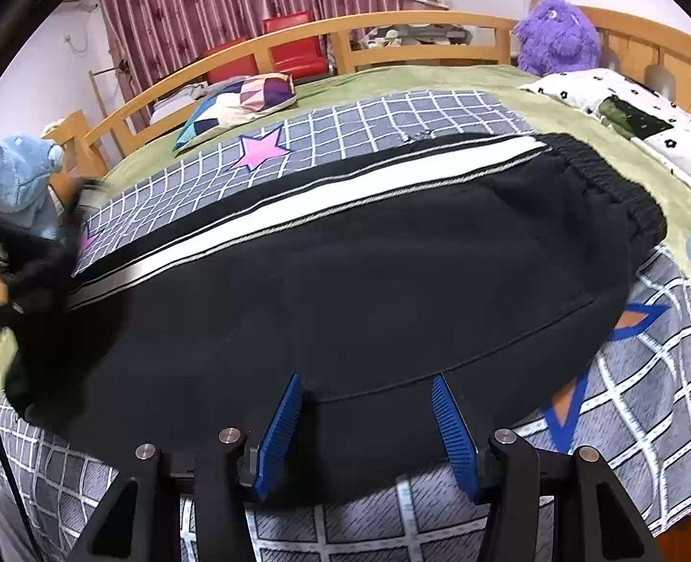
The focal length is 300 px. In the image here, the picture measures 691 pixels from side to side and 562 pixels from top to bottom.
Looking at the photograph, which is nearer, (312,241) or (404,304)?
(404,304)

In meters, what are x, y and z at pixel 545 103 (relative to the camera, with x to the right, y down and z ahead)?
(0.478, -0.455, 0.522)

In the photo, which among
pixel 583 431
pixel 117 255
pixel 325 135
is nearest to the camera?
pixel 583 431

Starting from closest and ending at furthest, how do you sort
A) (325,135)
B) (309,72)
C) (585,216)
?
(585,216)
(325,135)
(309,72)

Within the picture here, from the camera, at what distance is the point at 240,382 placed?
0.521 feet

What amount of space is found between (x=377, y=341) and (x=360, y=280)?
48mm

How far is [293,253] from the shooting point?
0.23 m

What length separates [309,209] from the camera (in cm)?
25.5

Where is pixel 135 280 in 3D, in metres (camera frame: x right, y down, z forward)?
(-0.223, -0.004, 0.261)

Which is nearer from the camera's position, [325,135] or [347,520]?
[347,520]

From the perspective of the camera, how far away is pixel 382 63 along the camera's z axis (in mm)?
902

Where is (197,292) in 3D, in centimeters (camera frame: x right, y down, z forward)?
(-12.1, 0.8, 22.3)

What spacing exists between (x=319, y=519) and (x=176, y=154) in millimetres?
891

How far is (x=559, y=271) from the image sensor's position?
0.15 m

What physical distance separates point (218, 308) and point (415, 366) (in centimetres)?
14.5

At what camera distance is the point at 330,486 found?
113mm

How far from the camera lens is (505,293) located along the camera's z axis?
15.3 cm

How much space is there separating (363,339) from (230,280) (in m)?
0.12

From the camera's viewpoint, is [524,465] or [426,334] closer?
[524,465]

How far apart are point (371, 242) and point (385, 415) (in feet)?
0.40

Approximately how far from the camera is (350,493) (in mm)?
113

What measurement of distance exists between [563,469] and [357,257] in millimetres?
174

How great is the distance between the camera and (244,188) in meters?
0.37
